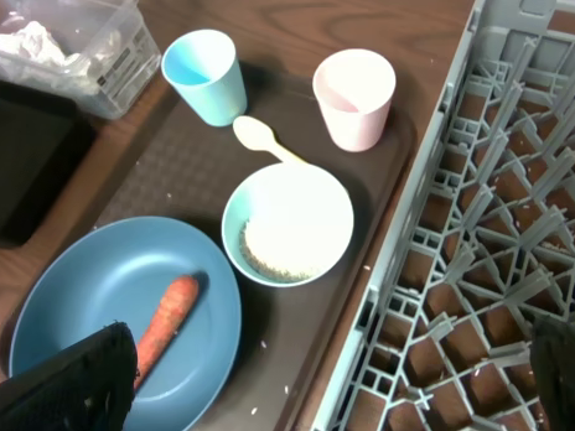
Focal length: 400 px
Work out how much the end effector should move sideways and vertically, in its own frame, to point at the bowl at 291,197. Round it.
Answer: left: 3 centimetres / down: 9 centimetres
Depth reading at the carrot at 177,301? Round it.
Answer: 36 centimetres
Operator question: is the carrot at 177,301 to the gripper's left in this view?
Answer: yes
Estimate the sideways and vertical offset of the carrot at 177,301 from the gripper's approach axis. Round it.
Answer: left: 13 centimetres / down: 16 centimetres
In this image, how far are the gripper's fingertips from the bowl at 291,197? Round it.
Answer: 32 centimetres
